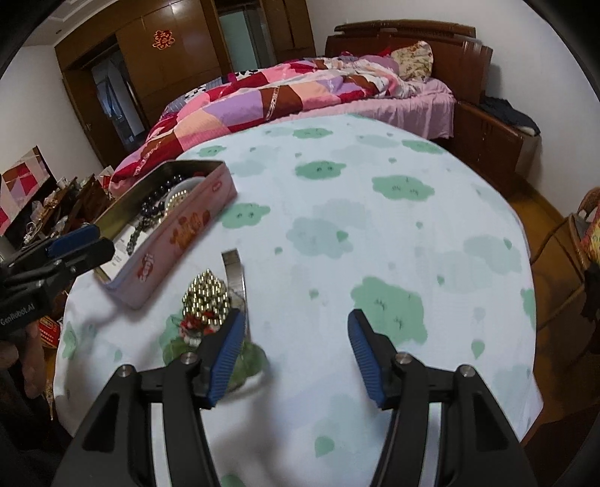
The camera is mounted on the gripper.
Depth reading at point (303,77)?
The photo places point (303,77) at a depth of 96.9 cm.
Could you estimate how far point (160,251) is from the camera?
Point (160,251) has a depth from the camera of 20.2 cm.
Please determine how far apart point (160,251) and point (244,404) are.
Point (160,251) and point (244,404) are 16.2 cm apart.
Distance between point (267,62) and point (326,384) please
A string stretched from point (267,62) to point (326,384) would measure 378.6 cm.
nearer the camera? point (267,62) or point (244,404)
Between point (267,62) and point (244,404), the one closer to the camera is point (244,404).
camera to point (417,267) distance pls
Seen from the camera, point (417,267) lies at a depth of 16.6 cm.
